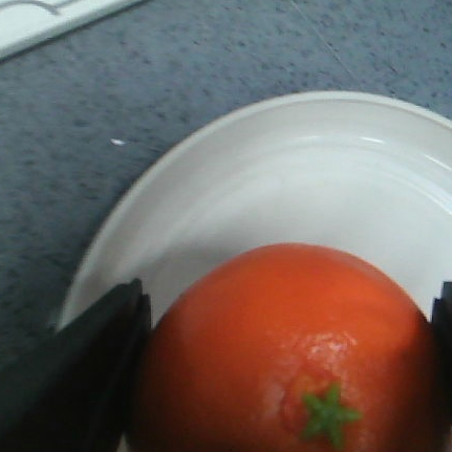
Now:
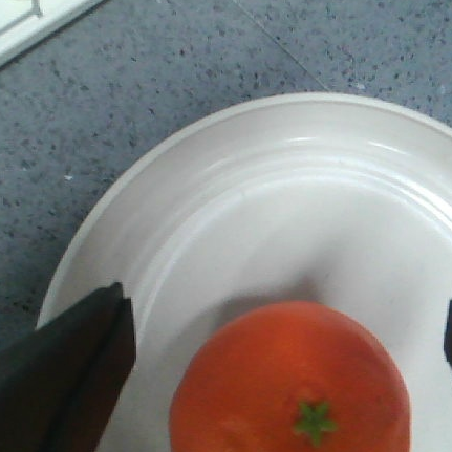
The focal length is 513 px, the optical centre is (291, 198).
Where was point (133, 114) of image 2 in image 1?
[189, 93]
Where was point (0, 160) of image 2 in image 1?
[60, 116]
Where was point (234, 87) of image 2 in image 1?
[285, 82]
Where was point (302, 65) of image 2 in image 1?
[348, 72]
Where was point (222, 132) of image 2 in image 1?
[277, 117]
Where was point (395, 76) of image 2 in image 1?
[433, 94]
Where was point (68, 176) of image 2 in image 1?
[118, 141]
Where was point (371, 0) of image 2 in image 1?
[416, 23]
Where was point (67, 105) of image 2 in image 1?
[128, 75]
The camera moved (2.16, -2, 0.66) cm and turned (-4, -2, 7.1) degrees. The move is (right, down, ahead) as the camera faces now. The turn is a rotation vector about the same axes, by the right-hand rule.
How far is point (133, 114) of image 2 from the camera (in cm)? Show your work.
Same point in image 1: (189, 93)
Lens distortion: small
Without the rotation = (189, 93) rotated by (4, 2, -7.1) degrees = (191, 69)
Disparity in x = 191 - 133 = 58 px
Pixels from centre = 191 - 291 = -100 px
Depth = (focal length * move right - pixels from centre * move ahead) / disparity = (513 * 2.16 - (-100) * 0.66) / 58 = (1108.08 - (-66)) / 58 = 1174.08 / 58 = 20.2 cm
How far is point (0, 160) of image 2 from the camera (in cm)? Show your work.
Same point in image 1: (60, 116)
Lens distortion: small
Without the rotation = (60, 116) rotated by (4, 2, -7.1) degrees = (68, 109)
Disparity in x = 68 - 0 = 68 px
Pixels from centre = 68 - 291 = -223 px
Depth = (focal length * move right - pixels from centre * move ahead) / disparity = (513 * 2.16 - (-223) * 0.66) / 68 = (1108.08 - (-147.18)) / 68 = 1255.26 / 68 = 18.5 cm
